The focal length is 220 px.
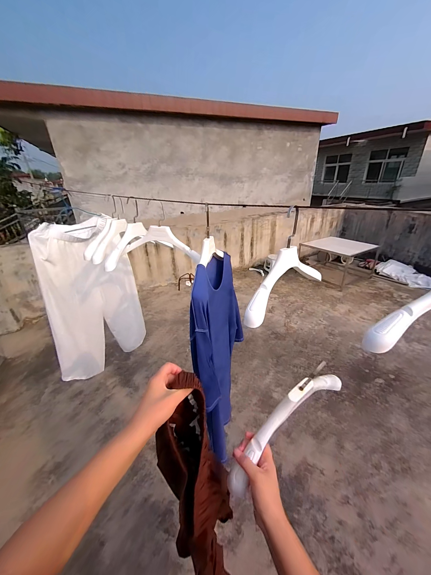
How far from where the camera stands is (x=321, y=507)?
3.758 feet

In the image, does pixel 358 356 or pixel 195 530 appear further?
pixel 358 356

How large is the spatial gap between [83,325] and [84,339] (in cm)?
9.3

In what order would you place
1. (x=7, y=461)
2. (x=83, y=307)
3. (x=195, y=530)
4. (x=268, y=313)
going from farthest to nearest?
(x=268, y=313)
(x=7, y=461)
(x=83, y=307)
(x=195, y=530)

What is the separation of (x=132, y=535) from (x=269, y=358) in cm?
146.2

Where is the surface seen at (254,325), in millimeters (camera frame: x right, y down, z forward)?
(82, 78, 454)

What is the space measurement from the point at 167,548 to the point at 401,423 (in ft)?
5.317

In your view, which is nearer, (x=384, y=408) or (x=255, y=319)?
(x=255, y=319)

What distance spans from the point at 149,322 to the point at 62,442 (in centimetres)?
143.5

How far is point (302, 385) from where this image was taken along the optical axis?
1.438 feet

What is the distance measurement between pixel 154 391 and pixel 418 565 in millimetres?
1741

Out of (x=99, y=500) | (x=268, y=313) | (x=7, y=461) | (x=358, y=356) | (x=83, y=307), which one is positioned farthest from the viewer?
(x=268, y=313)

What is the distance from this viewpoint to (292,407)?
438 millimetres

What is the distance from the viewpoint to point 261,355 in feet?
6.968

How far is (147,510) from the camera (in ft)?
3.836

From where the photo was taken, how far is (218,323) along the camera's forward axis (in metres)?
0.792

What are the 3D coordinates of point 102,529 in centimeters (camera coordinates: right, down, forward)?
(-57.9, 123.6, 112.0)

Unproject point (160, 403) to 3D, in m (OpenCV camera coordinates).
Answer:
(-0.087, 0.185, 0.349)

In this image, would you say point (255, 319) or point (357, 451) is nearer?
point (255, 319)

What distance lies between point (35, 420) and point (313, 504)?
1990mm

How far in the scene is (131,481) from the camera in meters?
1.290

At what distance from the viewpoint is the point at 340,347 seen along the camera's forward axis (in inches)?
87.75

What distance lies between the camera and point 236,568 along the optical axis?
0.990 metres
